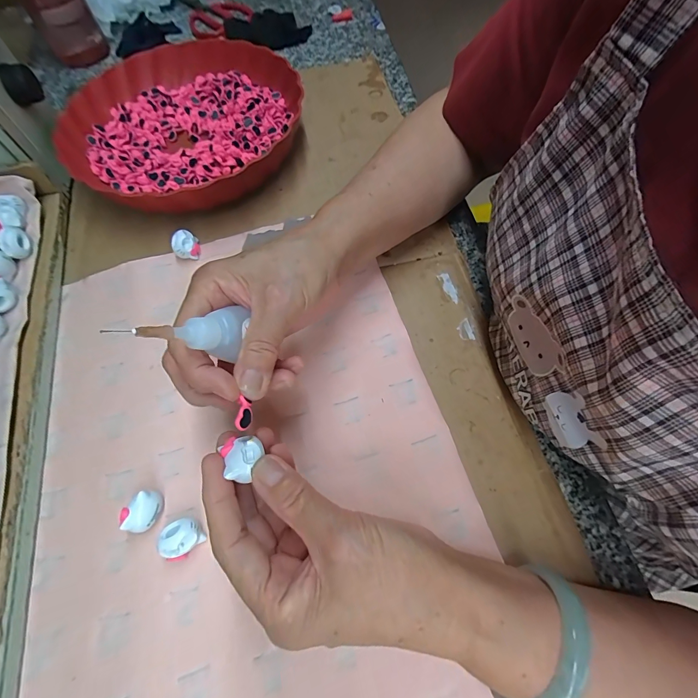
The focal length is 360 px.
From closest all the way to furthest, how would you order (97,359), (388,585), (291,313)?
(388,585) → (291,313) → (97,359)

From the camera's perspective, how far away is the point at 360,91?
1.460 feet

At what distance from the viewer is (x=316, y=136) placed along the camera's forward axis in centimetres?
40.3

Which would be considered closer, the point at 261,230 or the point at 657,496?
the point at 657,496

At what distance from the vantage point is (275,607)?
0.150 m

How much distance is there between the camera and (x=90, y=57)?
52.6 centimetres

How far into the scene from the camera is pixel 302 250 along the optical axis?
20.9cm

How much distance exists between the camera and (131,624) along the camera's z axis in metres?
0.219

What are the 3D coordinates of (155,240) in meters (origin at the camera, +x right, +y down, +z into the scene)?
(-0.198, -0.112, 0.368)

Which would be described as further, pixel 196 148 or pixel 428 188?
pixel 196 148

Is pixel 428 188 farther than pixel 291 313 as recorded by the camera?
Yes

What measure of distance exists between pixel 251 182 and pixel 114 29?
0.455m

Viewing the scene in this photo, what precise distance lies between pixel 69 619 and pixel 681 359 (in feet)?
1.134

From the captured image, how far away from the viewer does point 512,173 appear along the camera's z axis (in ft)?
0.734

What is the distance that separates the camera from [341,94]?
1.457ft

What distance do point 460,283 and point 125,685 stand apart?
0.356 meters

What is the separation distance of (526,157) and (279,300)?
0.168m

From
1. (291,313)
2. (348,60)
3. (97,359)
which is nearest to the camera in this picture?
(291,313)

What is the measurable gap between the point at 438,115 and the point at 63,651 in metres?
0.457

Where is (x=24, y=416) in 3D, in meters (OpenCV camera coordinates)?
(-0.238, 0.049, 0.264)

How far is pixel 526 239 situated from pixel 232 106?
37.3 cm

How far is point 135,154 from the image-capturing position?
0.387 m

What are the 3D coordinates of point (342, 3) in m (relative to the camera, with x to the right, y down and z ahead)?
(-0.009, -0.538, 0.557)
